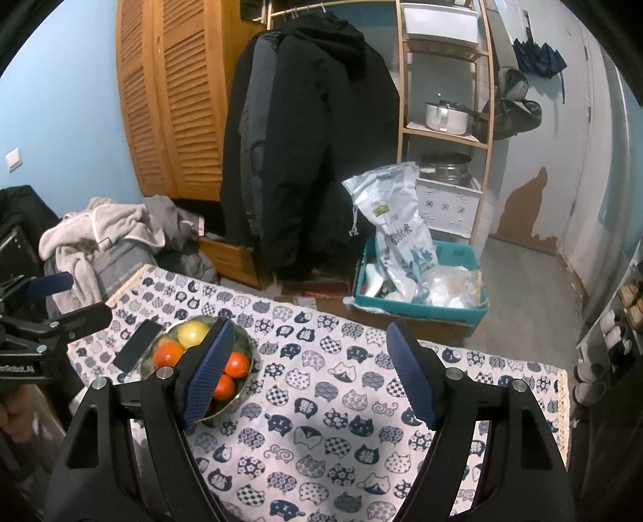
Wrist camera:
Prompt: camera to the spot at [267, 70] distance pls
Report lengths in m. Roughly is fine. Answer in JSON.
Response: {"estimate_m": 0.52}

Prompt: camera to the spot at [193, 134] distance pls
Report lengths in m. Roughly is fine. Answer in JSON.
Response: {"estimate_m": 0.75}

Prompt: camera to the spot at [270, 368] distance pls
Report lengths in m. Roughly is fine. Answer in JSON.
Response: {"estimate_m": 0.41}

Prompt: camera to the spot at [426, 383] distance pls
Report lengths in m. Roughly is fine. Answer in JSON.
Response: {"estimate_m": 0.07}

Prompt: camera to the spot at [367, 418] distance pls
Report lengths in m. Roughly is fine. Answer in JSON.
Response: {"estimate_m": 0.34}

